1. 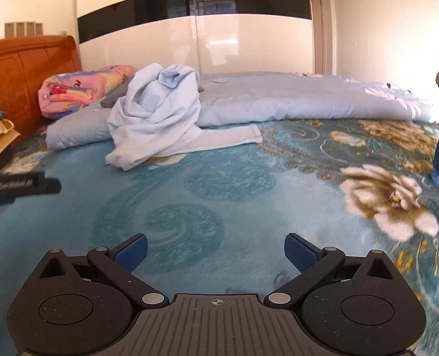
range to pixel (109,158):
32.6 centimeters.
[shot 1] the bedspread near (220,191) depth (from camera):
25.3 centimeters.
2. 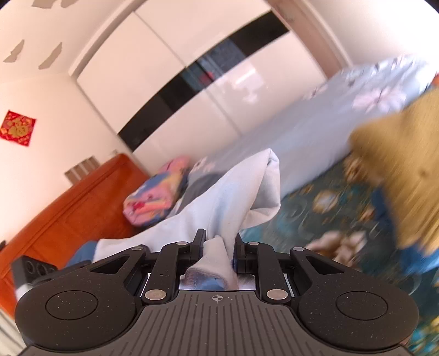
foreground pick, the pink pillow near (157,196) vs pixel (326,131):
Pixel (326,131).
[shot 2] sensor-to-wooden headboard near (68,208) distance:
108.7 centimeters.
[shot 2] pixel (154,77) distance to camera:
174.7 centimeters.
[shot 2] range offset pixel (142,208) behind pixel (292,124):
43.6 centimeters.
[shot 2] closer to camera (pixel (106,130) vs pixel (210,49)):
Pixel (210,49).
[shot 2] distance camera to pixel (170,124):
195.3 centimeters.
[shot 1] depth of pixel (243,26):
143.5 centimeters.
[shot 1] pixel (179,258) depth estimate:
17.1 centimeters.
